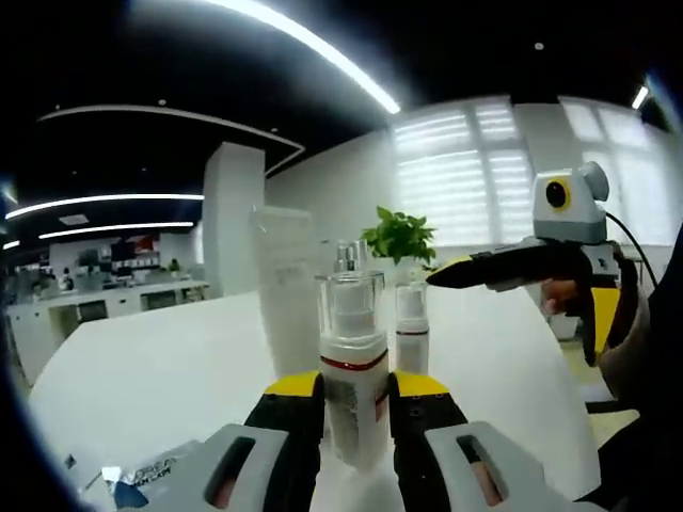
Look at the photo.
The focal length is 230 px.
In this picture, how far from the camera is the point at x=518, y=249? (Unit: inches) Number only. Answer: 6.9
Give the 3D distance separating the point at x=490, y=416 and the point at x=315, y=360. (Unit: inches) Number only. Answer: 6.4
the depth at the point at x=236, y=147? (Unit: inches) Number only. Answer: 93.9
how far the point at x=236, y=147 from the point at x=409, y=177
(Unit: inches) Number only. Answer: 89.0
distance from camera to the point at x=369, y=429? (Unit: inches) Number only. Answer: 4.0
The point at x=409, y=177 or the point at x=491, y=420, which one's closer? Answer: point at x=491, y=420
